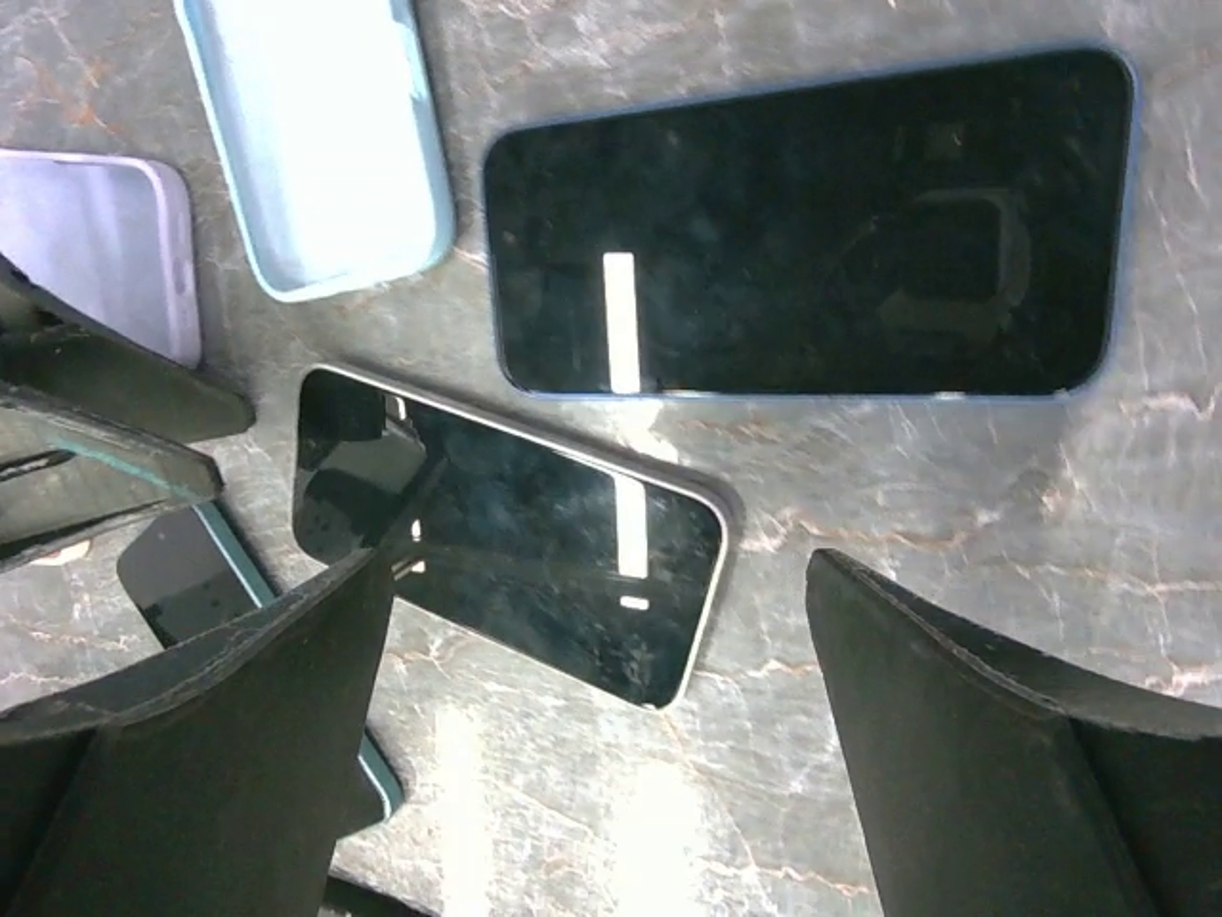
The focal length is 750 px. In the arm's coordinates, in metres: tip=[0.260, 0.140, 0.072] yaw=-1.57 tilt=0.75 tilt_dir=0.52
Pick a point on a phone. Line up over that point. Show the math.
Phone: pixel (569, 554)
Where the gripper would land: (689, 494)
Gap right in the image ≈ -0.036 m
Gap up in the image ≈ -0.022 m
Image right, in the arm's axes = (cos(yaw), sin(yaw)) = (cos(-1.57), sin(-1.57)) = (0.001, -1.000)
Image up, in the arm's axes = (-sin(yaw), cos(yaw)) = (1.000, 0.001)
Move = gap right · image right + gap up · image up = -0.036 · (0.001, -1.000) + (-0.022) · (1.000, 0.001) = (-0.022, 0.036) m
Goal = tip + move = (0.260, 0.140) + (-0.022, 0.036) = (0.238, 0.176) m
Distance to move = √((-0.022)² + 0.036²) = 0.042 m
Lined up before moving (within 0.02 m)? 0.042 ≥ 0.02, so no
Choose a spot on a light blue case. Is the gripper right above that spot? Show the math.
Light blue case: pixel (316, 94)
Where the gripper would land: (689, 494)
Gap right in the image ≈ -0.118 m
Gap up in the image ≈ 0.110 m
Image right, in the arm's axes = (cos(yaw), sin(yaw)) = (cos(-1.57), sin(-1.57)) = (0.001, -1.000)
Image up, in the arm's axes = (-sin(yaw), cos(yaw)) = (1.000, 0.001)
Move = gap right · image right + gap up · image up = -0.118 · (0.001, -1.000) + 0.110 · (1.000, 0.001) = (0.110, 0.118) m
Goal = tip + move = (0.260, 0.140) + (0.110, 0.118) = (0.370, 0.258) m
Distance to move = √(0.110² + 0.118²) = 0.161 m
Lined up (within 0.02 m)? 0.161 ≥ 0.02, so no
